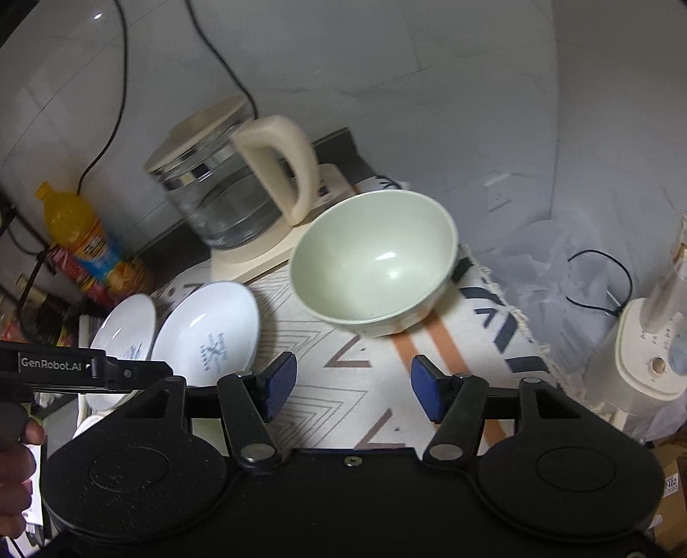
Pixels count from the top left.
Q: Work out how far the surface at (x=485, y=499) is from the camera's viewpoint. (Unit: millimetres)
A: Roughly 42 millimetres.
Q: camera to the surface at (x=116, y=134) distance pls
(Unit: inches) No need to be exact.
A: About 15 inches.
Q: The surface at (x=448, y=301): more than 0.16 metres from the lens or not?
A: yep
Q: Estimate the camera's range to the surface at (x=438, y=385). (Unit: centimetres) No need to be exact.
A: I'd say 10 centimetres.
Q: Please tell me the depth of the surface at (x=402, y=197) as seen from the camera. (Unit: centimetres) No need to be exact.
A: Somewhere near 31 centimetres.
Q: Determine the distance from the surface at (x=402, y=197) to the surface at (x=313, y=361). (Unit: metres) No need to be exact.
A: Looks like 0.19 metres.
